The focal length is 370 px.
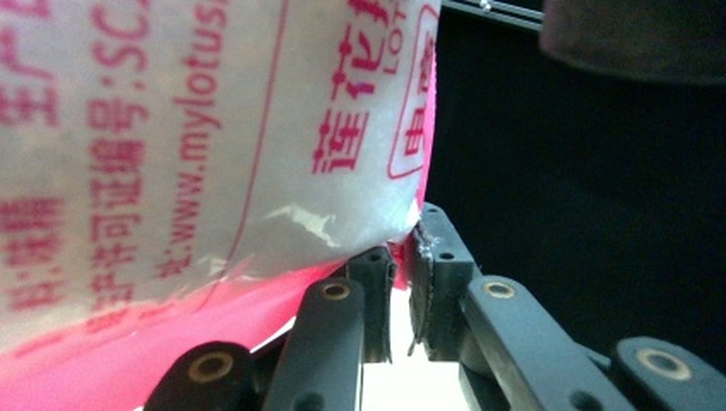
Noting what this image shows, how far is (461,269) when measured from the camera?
0.08 metres

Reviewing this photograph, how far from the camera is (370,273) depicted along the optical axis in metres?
0.09

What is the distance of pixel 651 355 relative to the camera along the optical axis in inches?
2.20

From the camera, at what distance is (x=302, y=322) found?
64 mm

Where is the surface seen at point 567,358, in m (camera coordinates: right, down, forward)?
(0.030, 0.023, 0.055)

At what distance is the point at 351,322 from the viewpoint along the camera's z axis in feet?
0.21

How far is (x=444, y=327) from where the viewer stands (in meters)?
0.08

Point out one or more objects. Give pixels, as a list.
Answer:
- bag (213, 146)

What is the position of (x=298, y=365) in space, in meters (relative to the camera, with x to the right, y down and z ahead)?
(-0.009, 0.024, 0.055)

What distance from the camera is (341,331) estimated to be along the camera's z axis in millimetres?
62

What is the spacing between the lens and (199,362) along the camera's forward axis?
5.7 cm
